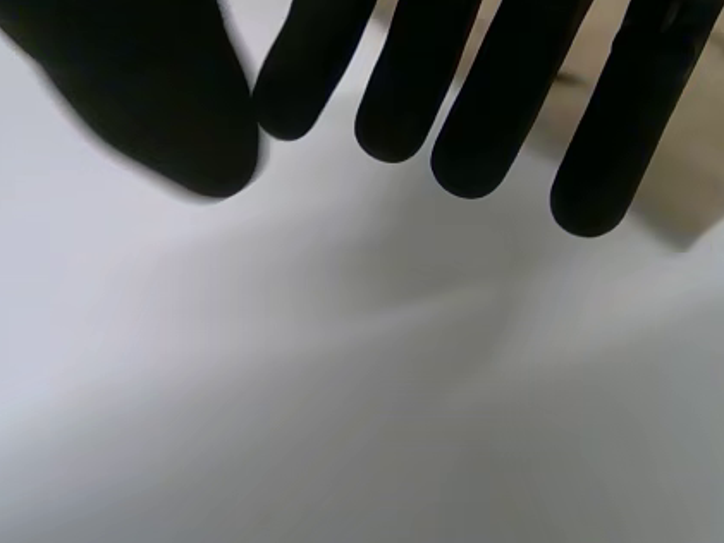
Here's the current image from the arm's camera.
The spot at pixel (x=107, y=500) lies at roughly 7 inches from the camera.
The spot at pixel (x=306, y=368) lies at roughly 8 inches from the camera.
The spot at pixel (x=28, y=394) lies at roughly 8 inches from the camera.
